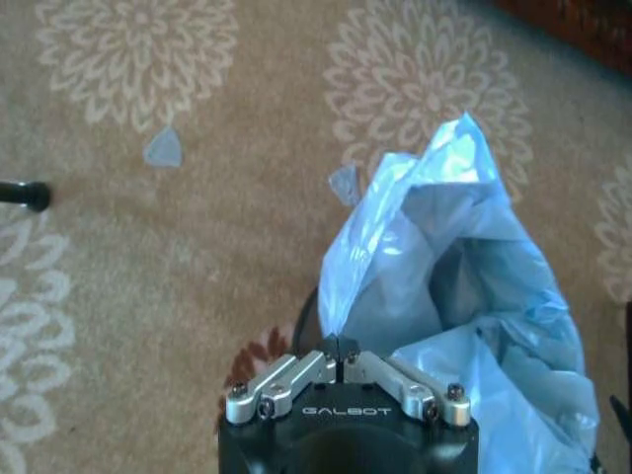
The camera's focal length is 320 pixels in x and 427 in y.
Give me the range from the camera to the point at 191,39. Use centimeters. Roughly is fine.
57 centimeters
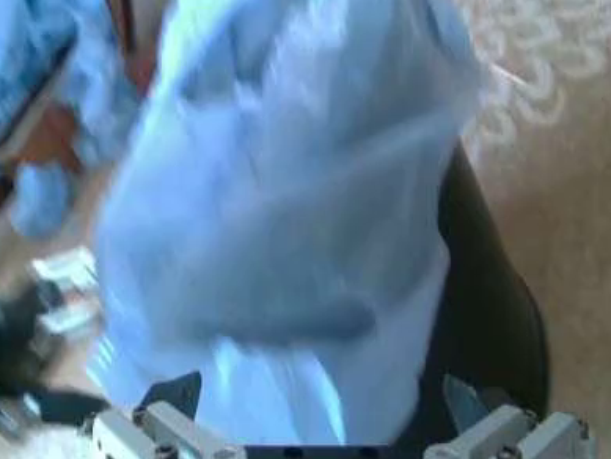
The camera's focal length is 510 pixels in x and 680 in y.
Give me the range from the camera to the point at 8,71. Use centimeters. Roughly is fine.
134 centimeters
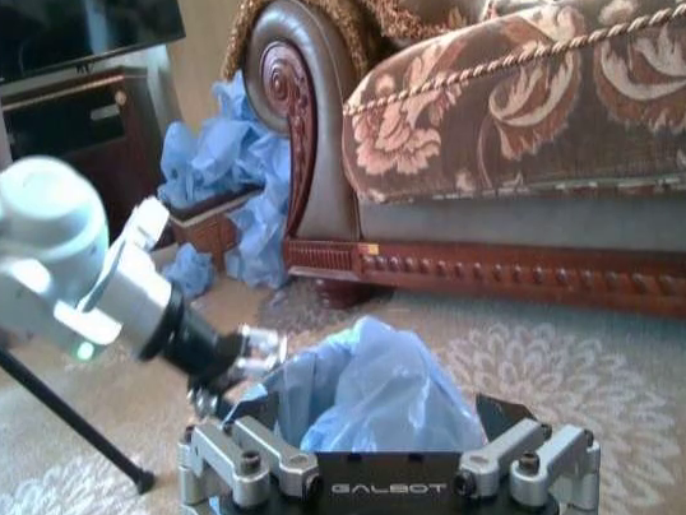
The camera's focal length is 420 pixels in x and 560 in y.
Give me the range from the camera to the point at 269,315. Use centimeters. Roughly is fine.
122 centimeters
